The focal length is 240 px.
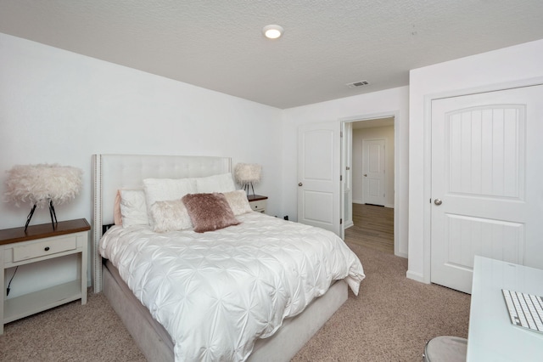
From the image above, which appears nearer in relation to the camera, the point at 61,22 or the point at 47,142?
the point at 61,22

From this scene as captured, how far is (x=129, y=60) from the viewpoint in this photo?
256 centimetres

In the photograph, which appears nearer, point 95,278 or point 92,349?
point 92,349

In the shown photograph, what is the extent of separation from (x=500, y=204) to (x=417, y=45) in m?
1.71

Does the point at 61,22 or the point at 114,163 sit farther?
the point at 114,163

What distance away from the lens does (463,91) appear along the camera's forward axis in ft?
7.98

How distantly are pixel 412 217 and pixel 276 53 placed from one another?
2385 millimetres

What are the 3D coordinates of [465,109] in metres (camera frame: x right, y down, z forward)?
(1.99, -0.74, 2.44)

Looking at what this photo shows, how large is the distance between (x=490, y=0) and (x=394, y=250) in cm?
295

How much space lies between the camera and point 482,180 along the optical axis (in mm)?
2373

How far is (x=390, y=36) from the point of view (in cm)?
206

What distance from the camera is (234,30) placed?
6.43 feet

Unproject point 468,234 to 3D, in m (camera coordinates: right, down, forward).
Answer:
(2.04, 0.56, 2.46)

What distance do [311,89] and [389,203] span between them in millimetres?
5061

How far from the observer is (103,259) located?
8.02 feet

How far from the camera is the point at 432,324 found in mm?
1979

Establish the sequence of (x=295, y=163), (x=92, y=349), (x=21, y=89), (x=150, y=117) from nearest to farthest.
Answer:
(x=92, y=349) < (x=21, y=89) < (x=150, y=117) < (x=295, y=163)

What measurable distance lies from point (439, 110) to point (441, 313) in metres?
2.04

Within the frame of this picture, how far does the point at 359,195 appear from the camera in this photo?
308 inches

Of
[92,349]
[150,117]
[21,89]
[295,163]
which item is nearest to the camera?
[92,349]

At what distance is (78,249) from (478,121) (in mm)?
4003

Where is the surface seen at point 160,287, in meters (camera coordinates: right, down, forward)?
(-0.62, 0.60, 1.33)

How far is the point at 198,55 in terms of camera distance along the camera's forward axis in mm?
2426
